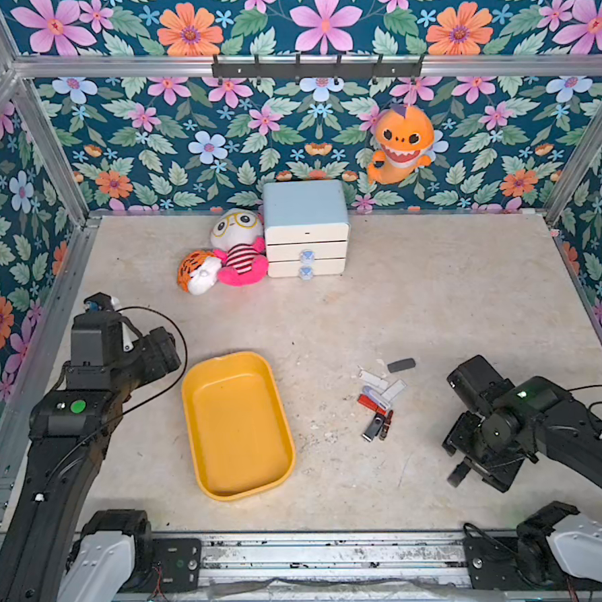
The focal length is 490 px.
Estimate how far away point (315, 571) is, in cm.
75.3
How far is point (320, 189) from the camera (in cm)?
105.3
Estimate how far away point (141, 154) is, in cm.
113.8
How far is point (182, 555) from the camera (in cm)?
75.8
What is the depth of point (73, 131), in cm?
108.6
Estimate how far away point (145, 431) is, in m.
0.886
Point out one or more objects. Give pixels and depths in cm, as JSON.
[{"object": "red usb flash drive", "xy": [367, 400], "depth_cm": 92.1}, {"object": "white usb flash drive", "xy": [368, 379], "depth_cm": 94.7}, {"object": "lilac white usb drive", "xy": [397, 386], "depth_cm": 93.4}, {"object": "yellow plastic storage tray", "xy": [241, 444], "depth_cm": 88.0}, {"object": "black silver swivel usb drive", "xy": [378, 426], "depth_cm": 88.5}, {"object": "orange tiger plush toy", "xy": [198, 271], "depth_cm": 103.5}]
